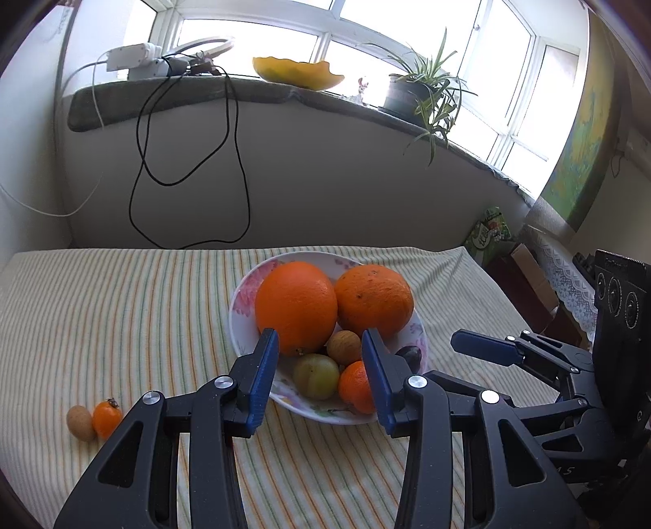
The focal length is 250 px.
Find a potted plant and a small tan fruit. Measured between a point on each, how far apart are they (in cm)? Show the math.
Potted plant: at (426, 96), depth ~ 38.2 cm
Small tan fruit: at (344, 344), depth ~ 16.9 cm
Gap in the image plane ~ 45.1 cm
Depth gap = 38.2 - 16.9 = 21.3 cm
Straight-line distance = sqrt(gap in the image plane**2 + depth gap**2) = sqrt(45.1**2 + 21.3**2) = 49.9 cm
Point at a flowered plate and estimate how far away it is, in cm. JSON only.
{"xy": [245, 335], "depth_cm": 17.9}
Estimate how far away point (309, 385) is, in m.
0.153
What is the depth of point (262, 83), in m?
0.324
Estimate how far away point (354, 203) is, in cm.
55.6
